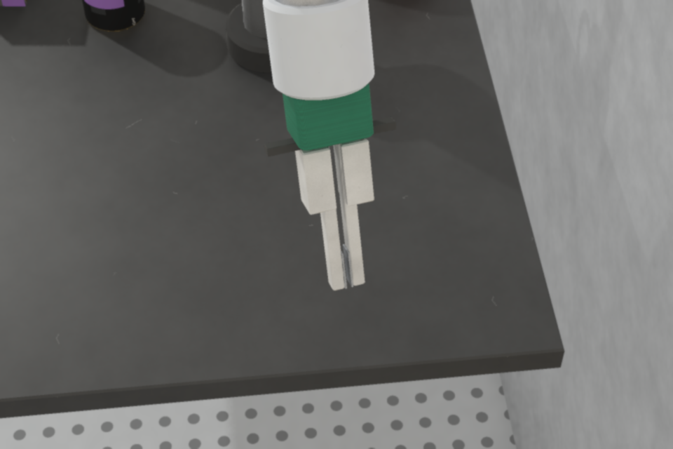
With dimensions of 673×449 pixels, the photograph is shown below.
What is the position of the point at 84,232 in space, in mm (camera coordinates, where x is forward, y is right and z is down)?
(1214, -239, 8)

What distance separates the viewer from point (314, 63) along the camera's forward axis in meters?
0.802

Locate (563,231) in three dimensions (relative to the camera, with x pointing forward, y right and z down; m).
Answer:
(1.706, 0.302, 0.009)

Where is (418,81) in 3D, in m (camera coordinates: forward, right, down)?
(1.347, 0.087, -0.150)

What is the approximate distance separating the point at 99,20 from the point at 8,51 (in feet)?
0.335

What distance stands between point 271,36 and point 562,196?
949mm

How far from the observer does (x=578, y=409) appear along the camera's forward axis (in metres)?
1.705

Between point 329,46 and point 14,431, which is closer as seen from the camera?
point 329,46

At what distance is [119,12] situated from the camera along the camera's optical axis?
1373 mm

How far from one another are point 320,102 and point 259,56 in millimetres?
521

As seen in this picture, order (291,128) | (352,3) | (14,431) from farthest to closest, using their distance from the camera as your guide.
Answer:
(14,431)
(291,128)
(352,3)

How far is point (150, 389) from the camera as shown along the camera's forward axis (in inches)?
43.55

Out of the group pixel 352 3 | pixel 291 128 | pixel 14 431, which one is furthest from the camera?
pixel 14 431

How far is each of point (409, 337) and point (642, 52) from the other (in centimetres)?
41.4

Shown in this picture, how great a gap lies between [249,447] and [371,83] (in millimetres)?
971

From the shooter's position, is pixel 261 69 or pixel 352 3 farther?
pixel 261 69

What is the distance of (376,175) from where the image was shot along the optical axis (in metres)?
1.262

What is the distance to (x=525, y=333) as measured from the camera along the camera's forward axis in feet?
3.743

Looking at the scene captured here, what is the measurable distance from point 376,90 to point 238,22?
164 millimetres

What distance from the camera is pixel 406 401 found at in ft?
7.225

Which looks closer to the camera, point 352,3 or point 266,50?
point 352,3

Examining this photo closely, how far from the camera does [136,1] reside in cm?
137.9

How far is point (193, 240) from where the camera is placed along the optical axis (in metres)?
1.209
